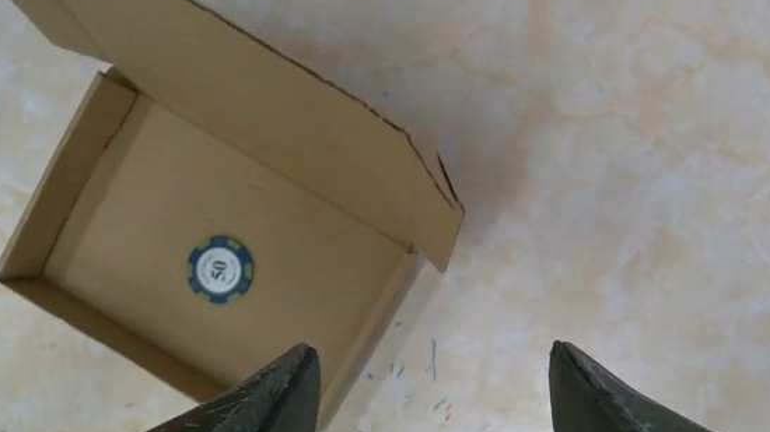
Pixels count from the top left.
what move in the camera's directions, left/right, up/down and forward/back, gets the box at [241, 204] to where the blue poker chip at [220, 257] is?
1.2 centimetres left, then 3.2 centimetres down, then 0.0 centimetres back
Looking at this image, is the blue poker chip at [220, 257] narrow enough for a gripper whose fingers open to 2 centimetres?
no
